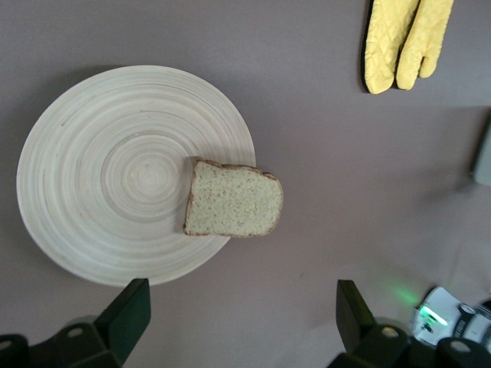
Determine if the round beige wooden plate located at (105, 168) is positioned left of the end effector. Yep
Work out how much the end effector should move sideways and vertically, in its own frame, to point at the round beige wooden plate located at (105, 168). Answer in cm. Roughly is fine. Left: 20 centimetres, then up: 5 centimetres
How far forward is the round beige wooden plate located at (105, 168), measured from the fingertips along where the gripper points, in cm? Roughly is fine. 25 centimetres
